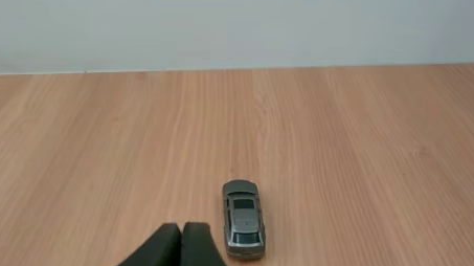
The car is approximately 0.025 meters in width.
